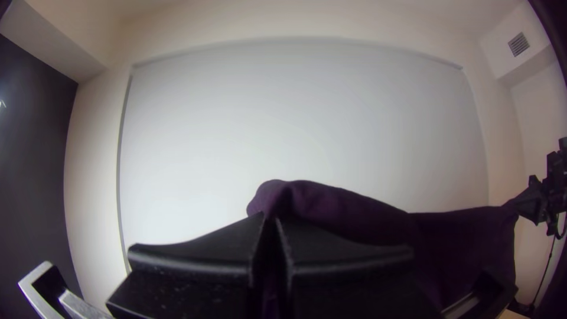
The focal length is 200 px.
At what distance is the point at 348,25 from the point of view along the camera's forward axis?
2.486 feet

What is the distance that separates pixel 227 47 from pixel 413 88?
85.4 cm

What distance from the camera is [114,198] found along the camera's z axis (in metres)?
0.711

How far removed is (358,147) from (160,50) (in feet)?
3.285

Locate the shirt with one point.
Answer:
(354, 215)

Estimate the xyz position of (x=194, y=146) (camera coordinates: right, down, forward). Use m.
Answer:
(-0.278, -0.063, 0.724)

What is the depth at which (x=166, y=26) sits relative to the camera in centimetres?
81.7

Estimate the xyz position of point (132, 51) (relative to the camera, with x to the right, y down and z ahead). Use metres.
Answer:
(-0.756, -0.620, 0.814)

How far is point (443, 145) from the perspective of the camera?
667 mm

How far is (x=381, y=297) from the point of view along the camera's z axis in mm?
34

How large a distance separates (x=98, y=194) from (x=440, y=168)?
61.73 inches

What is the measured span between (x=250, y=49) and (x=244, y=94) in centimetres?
22.6

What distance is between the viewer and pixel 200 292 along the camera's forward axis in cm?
3.7

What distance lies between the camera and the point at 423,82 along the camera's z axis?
0.709 meters

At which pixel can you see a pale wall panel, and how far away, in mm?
[295,119], 713 mm

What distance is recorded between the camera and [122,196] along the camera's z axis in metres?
0.713
